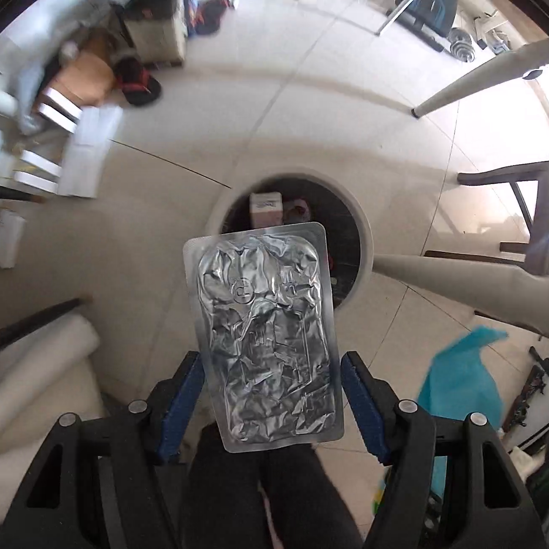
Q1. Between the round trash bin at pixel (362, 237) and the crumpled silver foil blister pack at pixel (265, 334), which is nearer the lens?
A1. the crumpled silver foil blister pack

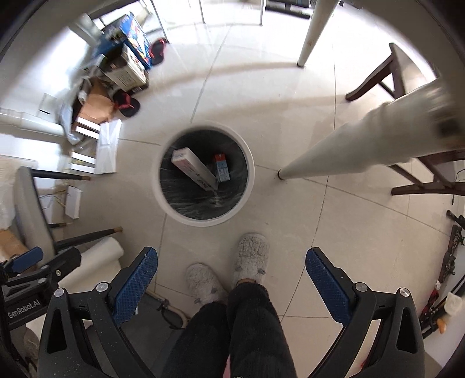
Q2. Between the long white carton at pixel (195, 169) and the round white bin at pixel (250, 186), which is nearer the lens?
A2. the round white bin

